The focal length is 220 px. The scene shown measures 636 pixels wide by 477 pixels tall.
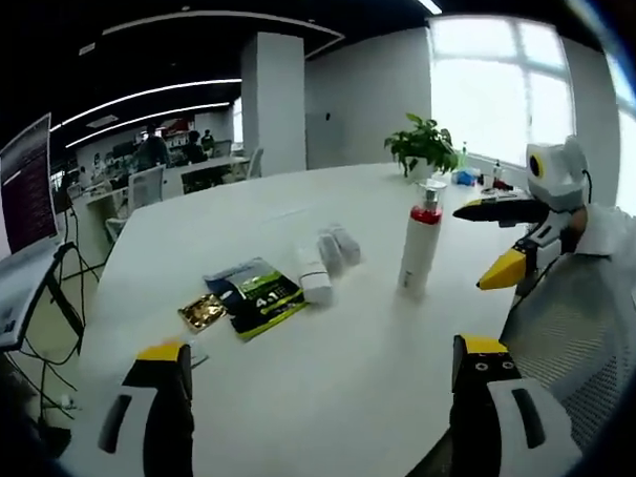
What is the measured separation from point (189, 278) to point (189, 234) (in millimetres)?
215

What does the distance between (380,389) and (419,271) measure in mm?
165

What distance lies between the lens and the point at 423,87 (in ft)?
6.75

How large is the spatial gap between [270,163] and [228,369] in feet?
10.19

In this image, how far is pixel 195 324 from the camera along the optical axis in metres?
0.26

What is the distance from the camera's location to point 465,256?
1.309 feet

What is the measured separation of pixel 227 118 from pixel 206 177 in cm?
399.5

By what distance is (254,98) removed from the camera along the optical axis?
2.61 m

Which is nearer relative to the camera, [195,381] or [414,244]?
[195,381]

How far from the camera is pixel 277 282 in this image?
345 millimetres

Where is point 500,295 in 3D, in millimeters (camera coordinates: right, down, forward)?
(314, 99, 279)

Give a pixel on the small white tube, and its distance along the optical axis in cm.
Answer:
[314, 282], 30.2 cm

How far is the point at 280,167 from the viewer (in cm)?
312.2

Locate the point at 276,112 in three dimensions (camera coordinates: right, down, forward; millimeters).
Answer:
(-588, -1773, 2761)

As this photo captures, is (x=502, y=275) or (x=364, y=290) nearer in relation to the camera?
(x=502, y=275)

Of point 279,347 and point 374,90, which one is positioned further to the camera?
point 374,90

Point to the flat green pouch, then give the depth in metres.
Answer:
[256, 294], 0.318 metres

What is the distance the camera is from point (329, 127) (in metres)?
3.57

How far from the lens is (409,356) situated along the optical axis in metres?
0.21
